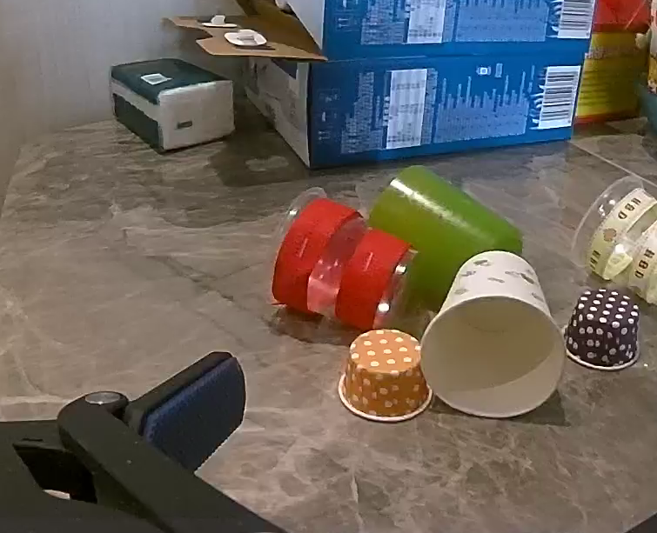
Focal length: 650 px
At what distance from the camera does the purple dotted cup near (x=604, y=329) appear? Measure in centimetres. Roughly is fine. Digits only.

34

What depth does the camera see the tipped green cup near (x=445, y=229) at? Measure in centimetres. Roughly is fine. Digits only.

38

Which is further off, the surface at (x=563, y=242) or the inverted orange dotted cup near (x=384, y=374)?

surface at (x=563, y=242)

